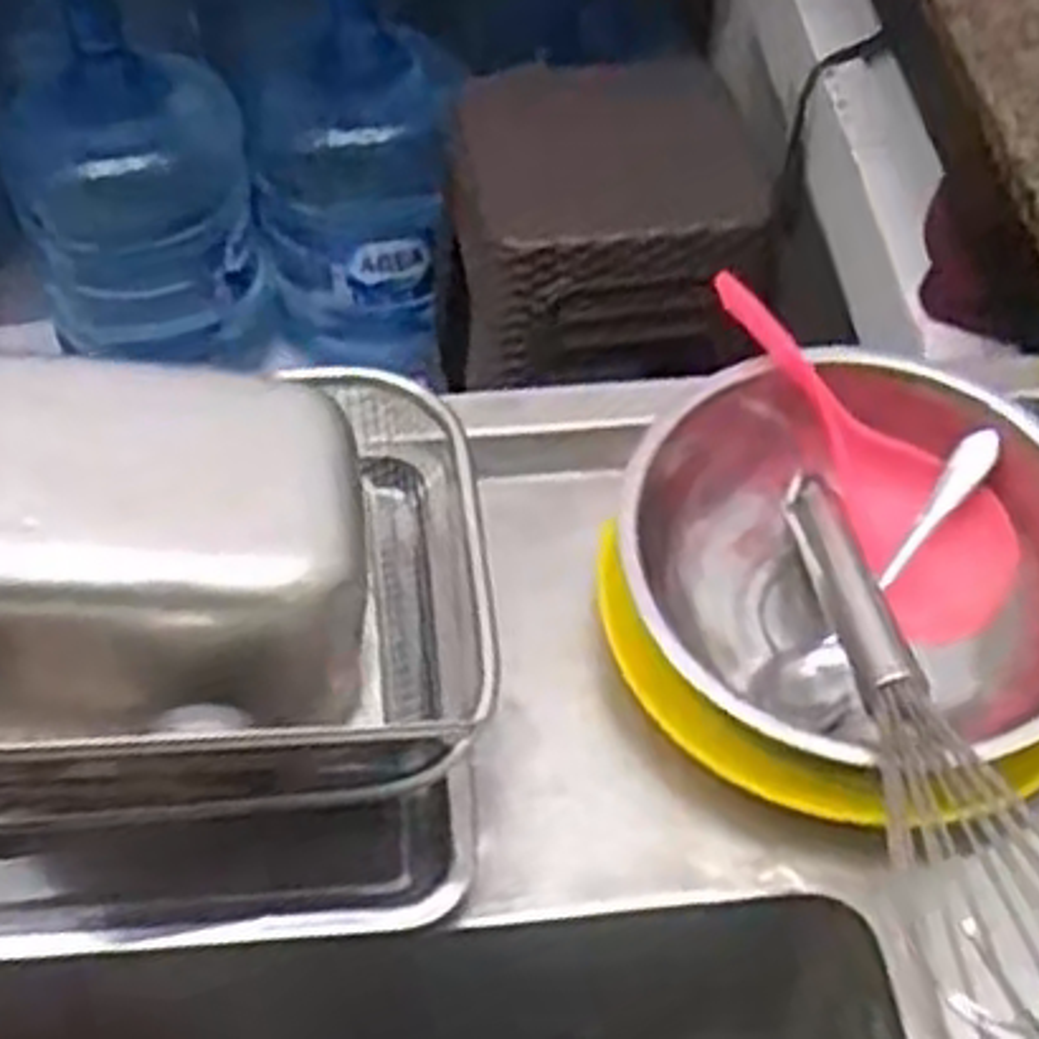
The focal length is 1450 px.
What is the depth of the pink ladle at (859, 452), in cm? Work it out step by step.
Endpoints: (726, 269), (935, 644)
True size ≈ 19.2 cm
Apparent size = √((935 - 726)² + (644 - 269)²) = 429 px
Distance = focal length · true size / apparent size = 1450 · 19.2 / 429 = 64.9 cm
